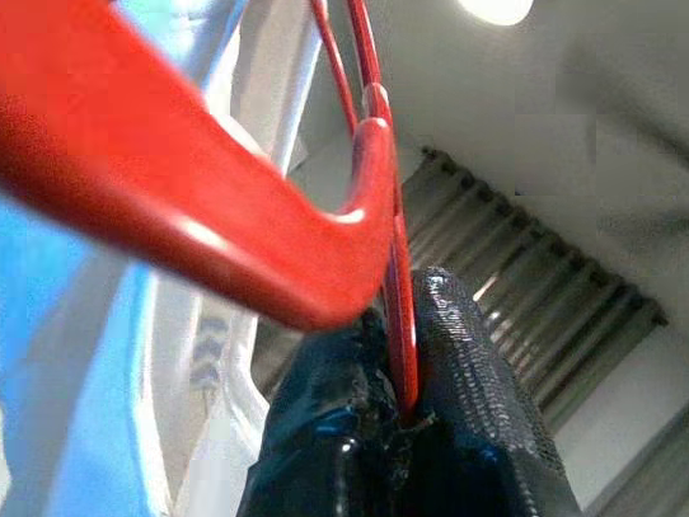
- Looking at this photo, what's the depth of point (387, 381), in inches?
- Somewhere near 2.6 inches.
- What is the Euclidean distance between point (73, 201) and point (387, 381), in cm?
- Approximately 4.2 centimetres.
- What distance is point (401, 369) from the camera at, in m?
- I'd say 0.067 metres.
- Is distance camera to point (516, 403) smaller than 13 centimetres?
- Yes.
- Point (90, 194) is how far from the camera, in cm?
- 5.1 centimetres, roughly.
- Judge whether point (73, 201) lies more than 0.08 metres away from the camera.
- No.
